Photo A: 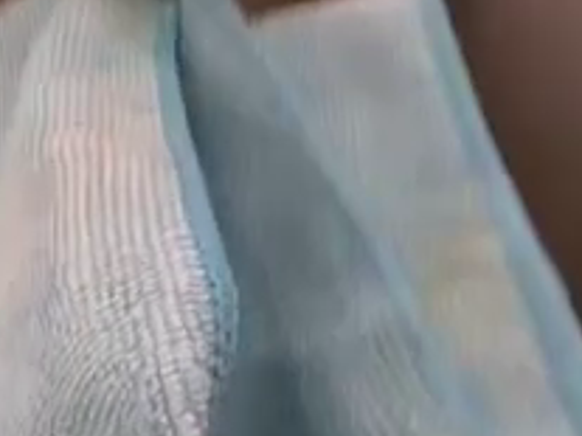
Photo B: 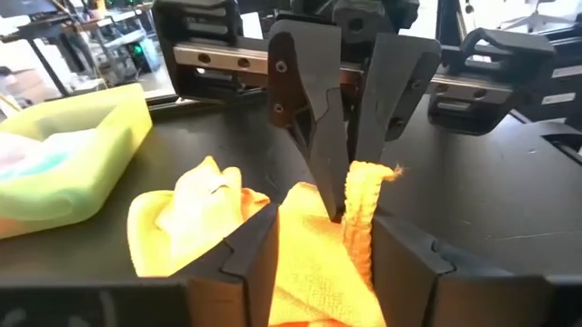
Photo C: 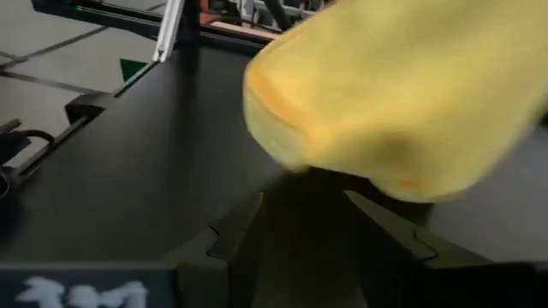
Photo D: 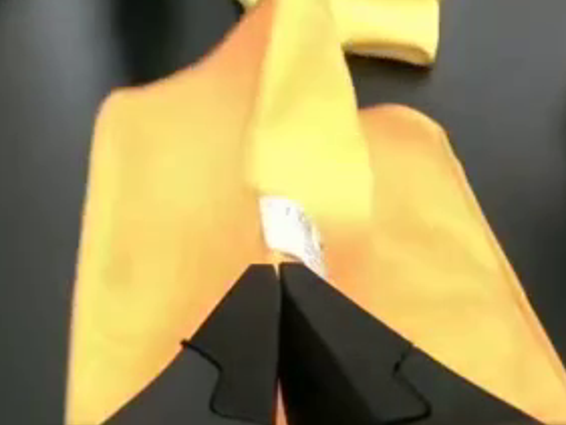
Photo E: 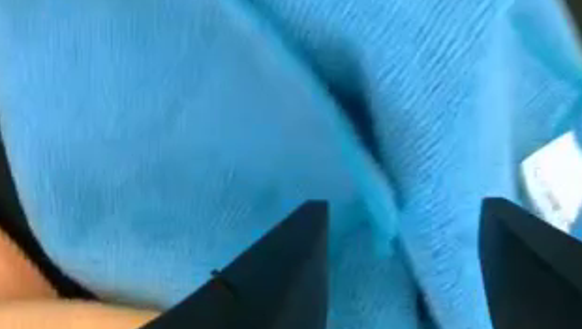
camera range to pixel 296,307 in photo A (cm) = 17.1
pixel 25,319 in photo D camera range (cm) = 26.7
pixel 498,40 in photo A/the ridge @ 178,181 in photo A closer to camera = ridge @ 178,181 in photo A
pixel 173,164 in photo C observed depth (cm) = 26.1
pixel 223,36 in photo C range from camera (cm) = 52.9
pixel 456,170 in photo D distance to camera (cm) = 36.5
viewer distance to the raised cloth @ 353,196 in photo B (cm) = 9.9
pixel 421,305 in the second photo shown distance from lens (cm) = 6.4
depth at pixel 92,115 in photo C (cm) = 29.7
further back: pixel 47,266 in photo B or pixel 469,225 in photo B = pixel 47,266 in photo B
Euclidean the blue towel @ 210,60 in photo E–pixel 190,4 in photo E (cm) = 1.3
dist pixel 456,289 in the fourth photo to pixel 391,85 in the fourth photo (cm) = 18.5
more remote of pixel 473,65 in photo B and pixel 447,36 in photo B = pixel 447,36 in photo B
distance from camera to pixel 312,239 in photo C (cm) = 22.6
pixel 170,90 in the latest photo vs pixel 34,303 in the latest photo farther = pixel 34,303 in the latest photo
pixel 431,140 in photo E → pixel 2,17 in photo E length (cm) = 9.7
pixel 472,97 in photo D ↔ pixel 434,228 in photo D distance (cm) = 14.3
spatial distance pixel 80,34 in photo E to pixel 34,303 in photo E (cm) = 7.5
